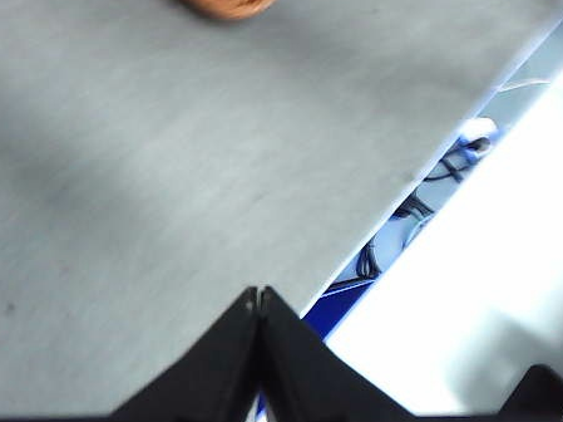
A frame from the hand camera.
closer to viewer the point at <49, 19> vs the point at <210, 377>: The point at <210, 377>.
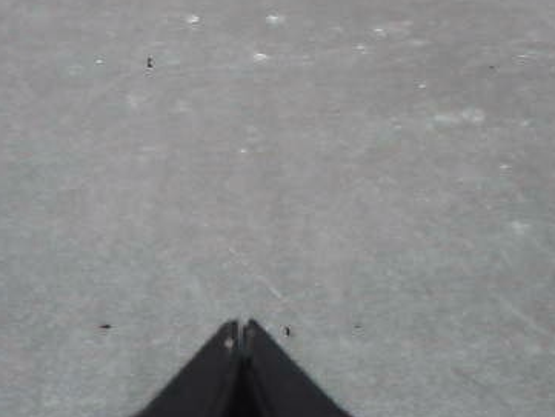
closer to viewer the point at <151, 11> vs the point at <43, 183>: The point at <43, 183>.
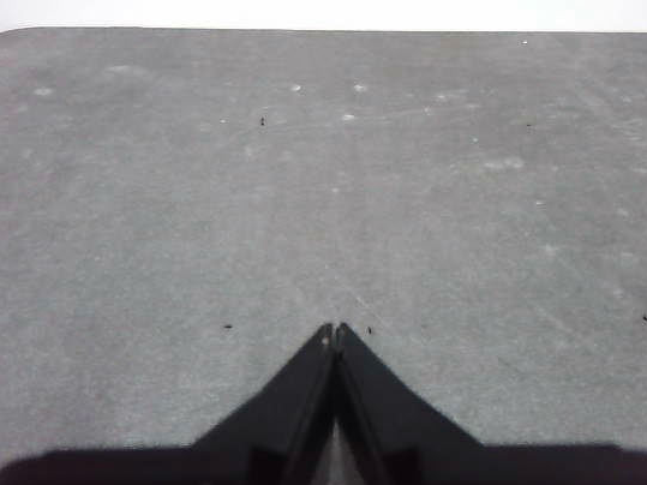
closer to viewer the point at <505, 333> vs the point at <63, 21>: The point at <505, 333>.
